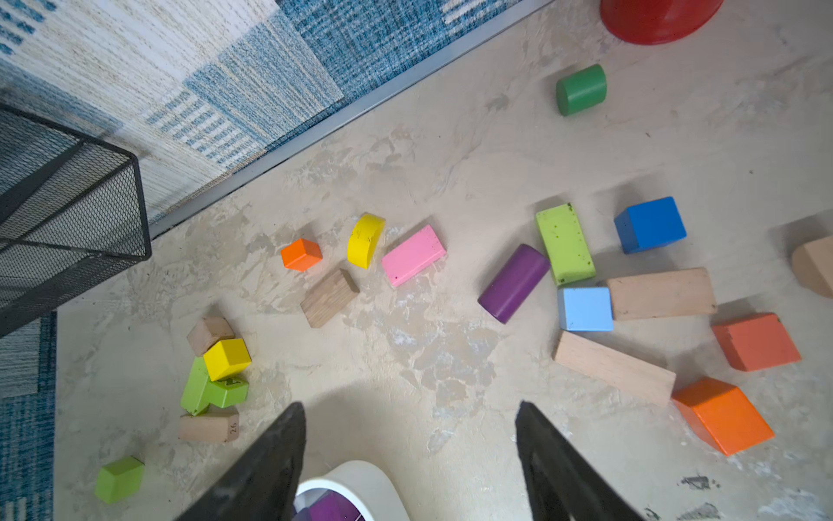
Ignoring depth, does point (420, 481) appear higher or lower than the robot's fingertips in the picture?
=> lower
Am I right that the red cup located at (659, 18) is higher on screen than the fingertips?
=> yes
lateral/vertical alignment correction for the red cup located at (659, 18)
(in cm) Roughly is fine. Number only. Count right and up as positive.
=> 20, 15
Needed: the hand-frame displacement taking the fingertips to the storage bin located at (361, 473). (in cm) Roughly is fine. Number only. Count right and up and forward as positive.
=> -4, -18, 9
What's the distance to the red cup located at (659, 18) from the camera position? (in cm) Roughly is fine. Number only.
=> 24
